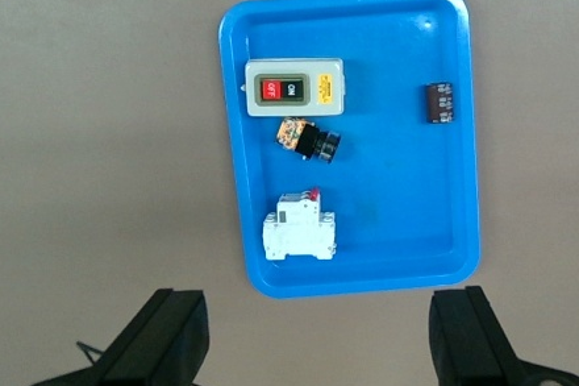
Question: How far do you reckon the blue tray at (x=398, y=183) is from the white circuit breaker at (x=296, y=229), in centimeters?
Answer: approximately 12.7 cm

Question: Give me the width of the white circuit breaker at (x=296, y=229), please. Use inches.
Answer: approximately 3.1 in

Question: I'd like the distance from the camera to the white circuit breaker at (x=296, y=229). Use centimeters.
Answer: approximately 56.0 cm

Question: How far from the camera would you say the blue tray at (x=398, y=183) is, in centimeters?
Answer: approximately 58.9 cm

